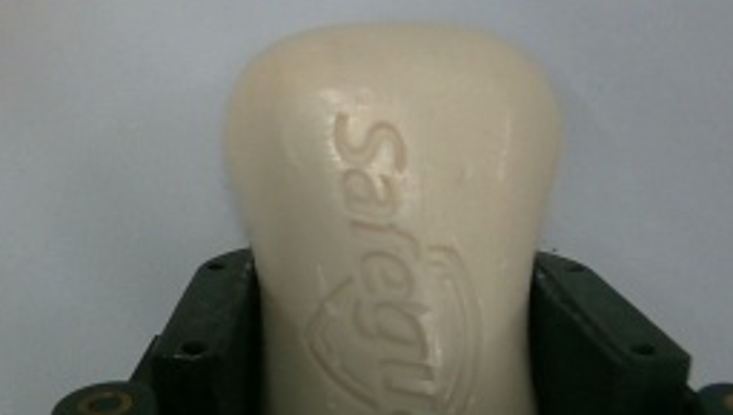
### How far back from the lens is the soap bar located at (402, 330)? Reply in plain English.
It's 7.1 centimetres away.

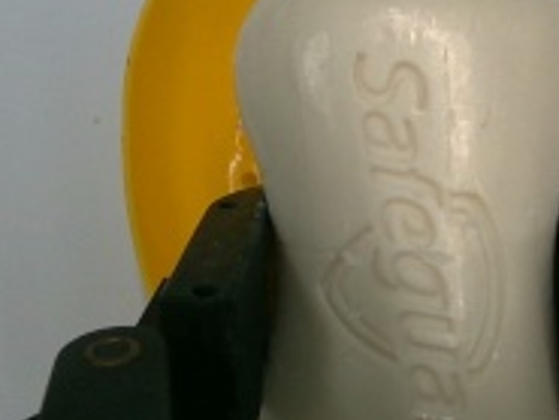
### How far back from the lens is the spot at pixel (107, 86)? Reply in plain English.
It's 19.7 centimetres away.

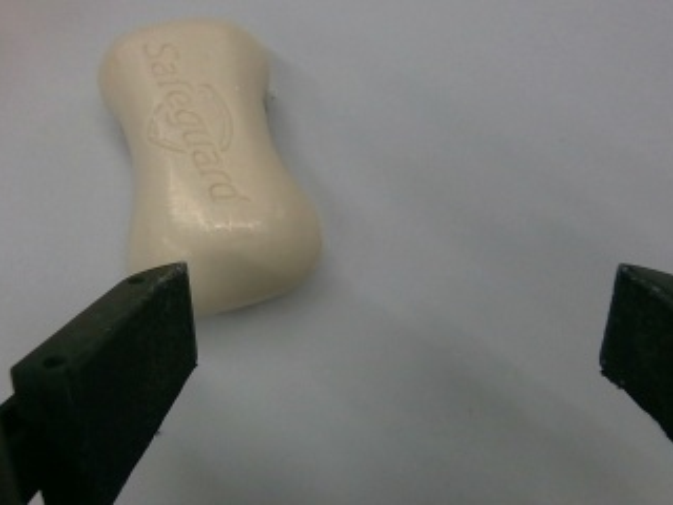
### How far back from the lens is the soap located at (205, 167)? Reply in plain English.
It's 12.0 centimetres away.

